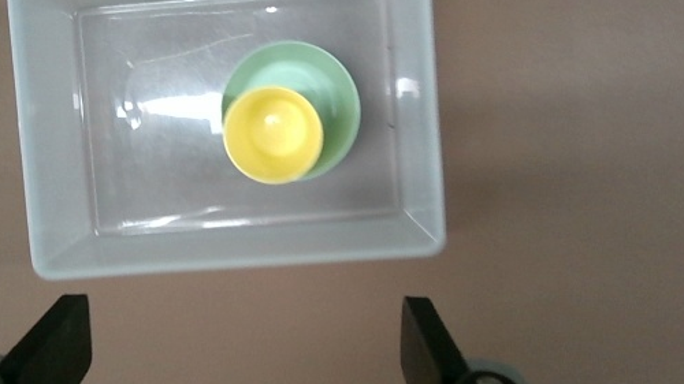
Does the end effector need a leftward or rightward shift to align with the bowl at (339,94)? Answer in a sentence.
With respect to the fingers, the bowl at (339,94) is located on the right.

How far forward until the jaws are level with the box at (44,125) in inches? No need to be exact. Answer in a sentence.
In the pointing direction, the distance still to close between the jaws and the box at (44,125) is 11 inches.

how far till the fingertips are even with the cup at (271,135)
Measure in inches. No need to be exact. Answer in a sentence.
The approach depth from the fingertips to the cup at (271,135) is about 10 inches.

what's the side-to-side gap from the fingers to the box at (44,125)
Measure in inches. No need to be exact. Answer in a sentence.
The lateral shift required before the jaws line up with the box at (44,125) is 7 inches left.

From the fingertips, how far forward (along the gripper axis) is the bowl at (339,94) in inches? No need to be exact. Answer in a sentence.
The along-axis distance from the fingertips to the bowl at (339,94) works out to 12 inches.

